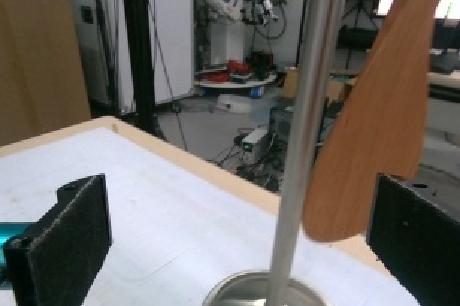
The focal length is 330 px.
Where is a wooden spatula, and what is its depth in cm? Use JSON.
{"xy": [372, 145], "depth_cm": 16.2}
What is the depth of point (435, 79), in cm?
123.6
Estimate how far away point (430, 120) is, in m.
1.693
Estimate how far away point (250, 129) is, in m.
2.500
